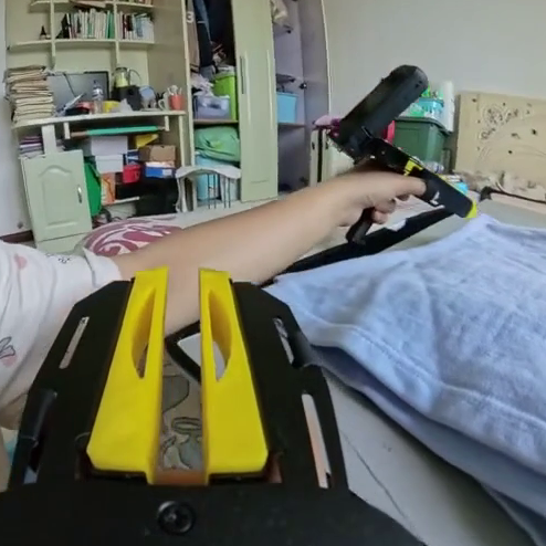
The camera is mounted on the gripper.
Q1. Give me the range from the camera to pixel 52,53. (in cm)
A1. 181 centimetres

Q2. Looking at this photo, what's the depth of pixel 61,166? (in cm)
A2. 184 centimetres

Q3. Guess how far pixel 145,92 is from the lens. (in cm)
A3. 235 centimetres

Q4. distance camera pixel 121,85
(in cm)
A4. 225 centimetres

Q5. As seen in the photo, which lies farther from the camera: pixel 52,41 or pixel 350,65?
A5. pixel 350,65

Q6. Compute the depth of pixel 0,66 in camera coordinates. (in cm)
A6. 158 centimetres

